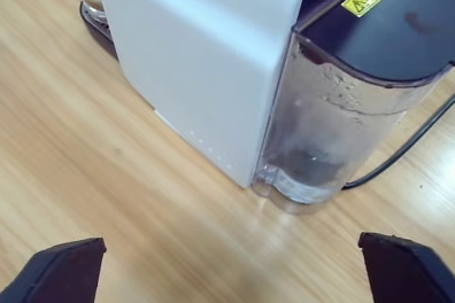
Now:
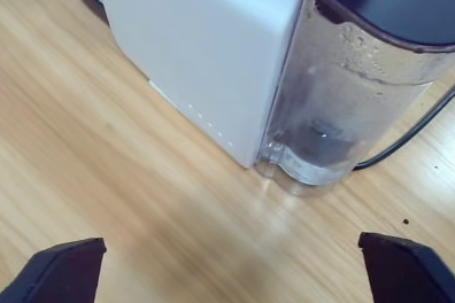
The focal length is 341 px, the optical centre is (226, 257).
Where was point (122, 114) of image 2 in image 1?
[129, 140]
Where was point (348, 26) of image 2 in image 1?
[328, 67]
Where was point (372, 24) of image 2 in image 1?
[348, 65]
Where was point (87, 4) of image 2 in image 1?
[99, 41]
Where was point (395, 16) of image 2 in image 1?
[368, 57]
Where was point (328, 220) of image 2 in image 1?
[320, 236]
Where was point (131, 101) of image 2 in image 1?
[137, 128]
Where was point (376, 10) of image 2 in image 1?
[351, 52]
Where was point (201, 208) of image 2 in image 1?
[202, 225]
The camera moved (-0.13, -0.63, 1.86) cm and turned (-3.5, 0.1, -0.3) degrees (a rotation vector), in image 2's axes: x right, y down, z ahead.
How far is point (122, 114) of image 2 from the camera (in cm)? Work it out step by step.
In image 1: (129, 140)
Lens distortion: small
Corrected for the turn = (129, 140) rotated by (3.5, -0.1, 0.3) degrees = (127, 116)
Shift in x = 127 - 122 = 5 px, too small to triangulate
Depth by eye: about 30.7 cm
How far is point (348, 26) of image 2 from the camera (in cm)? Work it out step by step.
In image 1: (328, 67)
Lens distortion: small
Corrected for the turn = (328, 67) rotated by (3.5, -0.1, 0.3) degrees = (332, 39)
Shift in x = 332 - 348 = -16 px
Pixels from centre = 332 - 226 = 106 px
Depth = (focal length * move right - pixels from centre * move ahead) / shift = (341 * (-0.13) - 106 * 1.86) / (-16) = (-44.33 - 197.16) / (-16) = -241.49 / (-16) = 15.1 cm
